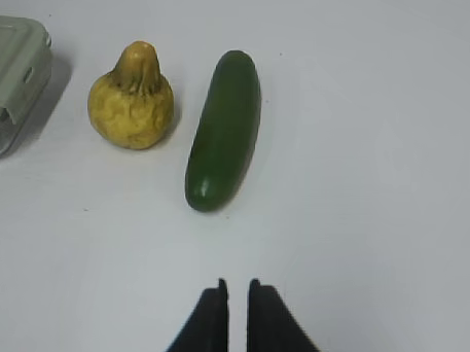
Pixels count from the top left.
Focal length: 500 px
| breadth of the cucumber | 0.051 metres |
